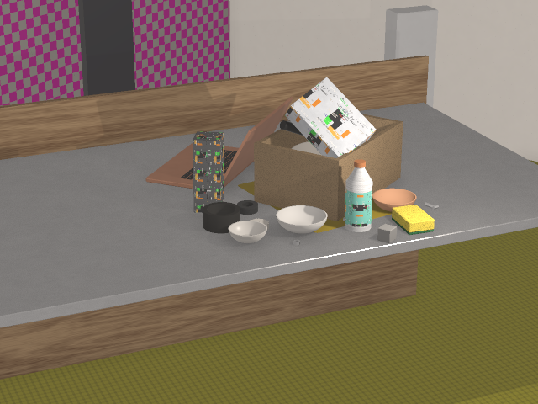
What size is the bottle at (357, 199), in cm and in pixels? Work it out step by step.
Physical span: about 19.0 cm
Opposite edges: (357, 232), (359, 159)
Span in the image = sqrt((359 - 357)^2 + (232 - 159)^2) = 73 px
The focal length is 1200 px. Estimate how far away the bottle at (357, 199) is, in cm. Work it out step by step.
Depth = focal length * physical span / span in the image = 1200 * 19.0 / 73 = 312.3 cm
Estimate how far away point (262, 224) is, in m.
3.08
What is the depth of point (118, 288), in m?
2.81
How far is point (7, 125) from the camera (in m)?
3.58
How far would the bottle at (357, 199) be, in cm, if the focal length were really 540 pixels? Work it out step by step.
Depth = focal length * physical span / span in the image = 540 * 19.0 / 73 = 140.5 cm
